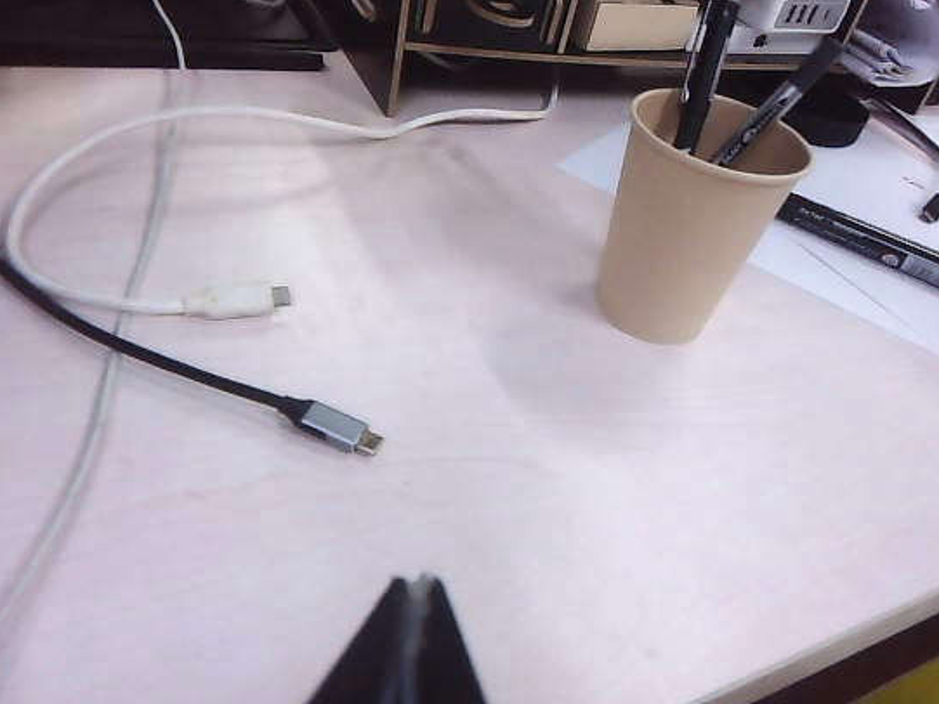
Looking down the gripper's axis, how far ahead of the tips is the cup at pixel 686,229? Answer in a sentence.
Counting only the direction the gripper points, the cup at pixel 686,229 is ahead of the jaw tips by 21.8cm.
Looking down the gripper's axis, how far ahead of the tips is the marker at pixel 873,240? Answer in a sentence.
Counting only the direction the gripper points, the marker at pixel 873,240 is ahead of the jaw tips by 34.6cm.
how much to nudge the hand left or right for the marker at pixel 873,240
Answer in a sentence.
Centering the tool tip on the marker at pixel 873,240 calls for a sideways translation of 22.0cm right.
